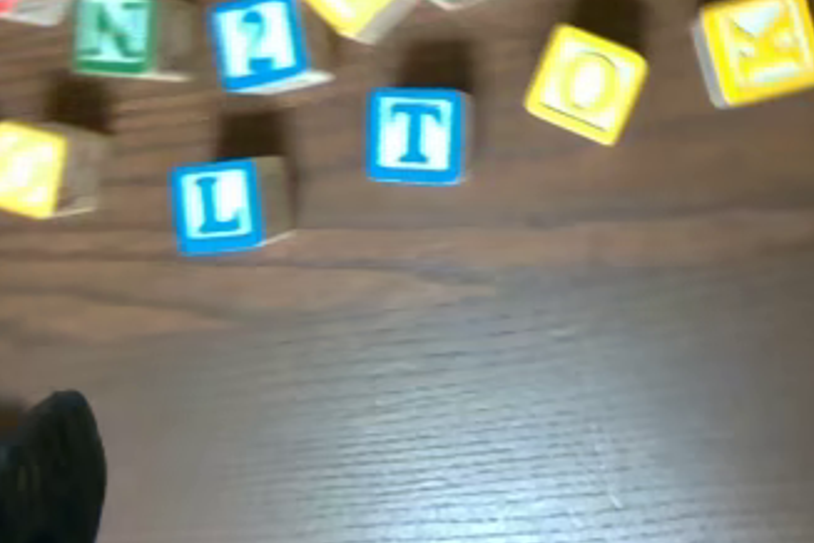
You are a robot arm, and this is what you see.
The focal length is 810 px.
### The blue block at (414, 115), relative to the gripper: left side or right side? Answer in a sentence.
Horizontally, the blue block at (414, 115) is offset from the gripper to the left.

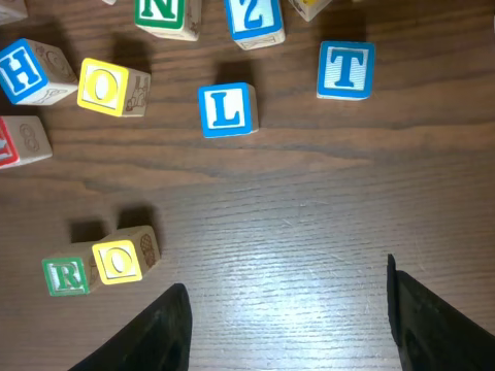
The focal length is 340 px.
### The blue block at (17, 68), relative to the gripper: left side or right side? Answer in a sentence.
Horizontally, the blue block at (17, 68) is offset from the gripper to the left.

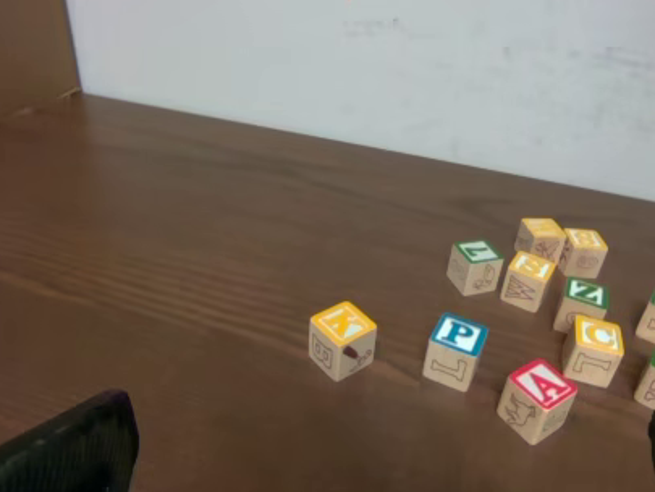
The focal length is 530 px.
### The block at (539, 394), relative to the gripper: left side or right side? Answer in a sentence.
Horizontally, the block at (539, 394) is offset from the gripper to the right.

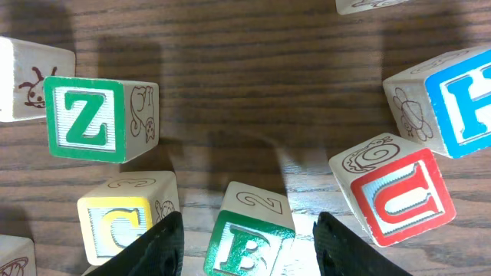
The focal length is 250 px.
### The blue block at (466, 142), relative to the gripper: left side or right side? Answer in a sentence.
Horizontally, the blue block at (466, 142) is offset from the gripper to the right.

